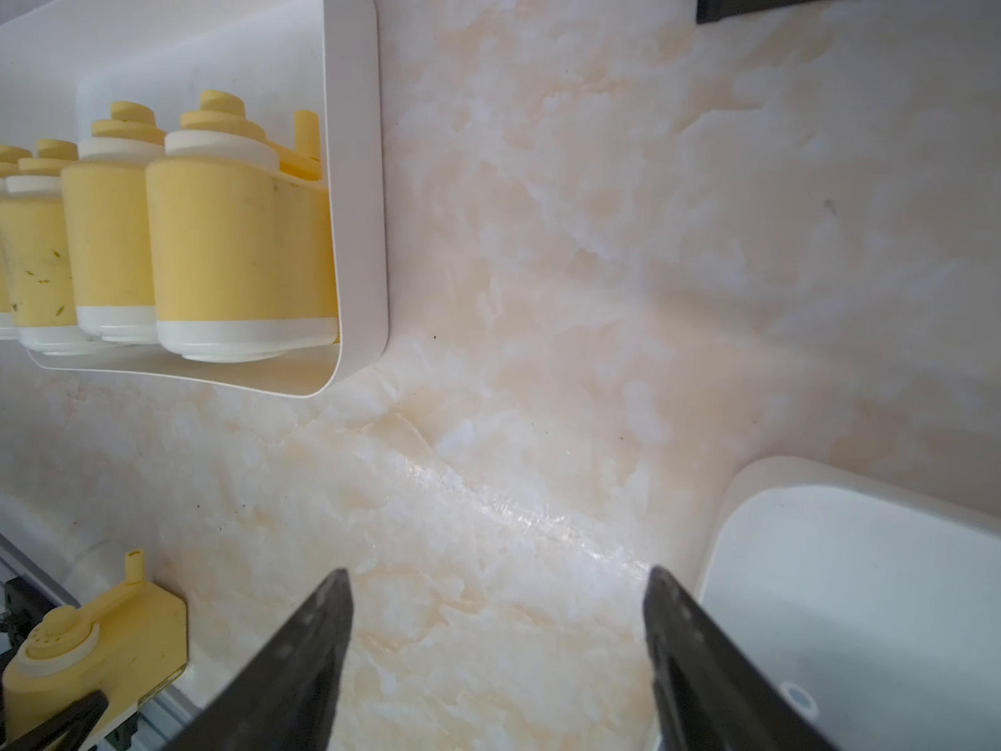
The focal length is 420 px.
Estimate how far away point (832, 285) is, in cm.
14.2
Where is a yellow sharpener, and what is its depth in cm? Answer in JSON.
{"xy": [108, 645], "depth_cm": 26.2}
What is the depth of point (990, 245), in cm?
12.7
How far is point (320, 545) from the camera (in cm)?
24.9
